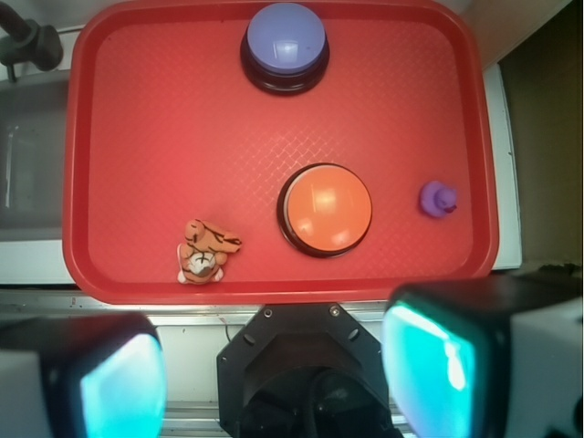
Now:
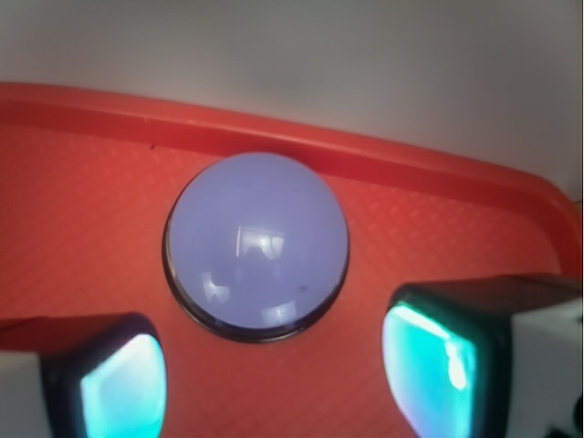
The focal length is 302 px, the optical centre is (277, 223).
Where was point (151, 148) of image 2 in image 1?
[221, 22]
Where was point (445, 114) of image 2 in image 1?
out of view
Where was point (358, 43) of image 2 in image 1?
out of view
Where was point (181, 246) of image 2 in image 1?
[254, 43]
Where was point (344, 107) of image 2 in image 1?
out of view
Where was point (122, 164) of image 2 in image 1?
[209, 31]
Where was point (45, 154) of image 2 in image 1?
[168, 33]
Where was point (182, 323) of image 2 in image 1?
[257, 95]
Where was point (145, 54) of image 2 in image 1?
out of view
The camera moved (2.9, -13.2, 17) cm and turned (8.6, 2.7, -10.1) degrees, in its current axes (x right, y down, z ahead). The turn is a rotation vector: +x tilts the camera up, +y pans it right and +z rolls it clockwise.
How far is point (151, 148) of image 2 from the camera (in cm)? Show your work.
In image 1: (221, 22)
Lens distortion: too large to triangulate
Estimated depth: about 15.9 cm
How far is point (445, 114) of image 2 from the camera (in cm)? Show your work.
In image 1: out of view, so can't triangulate
Estimated depth: about 13.6 cm
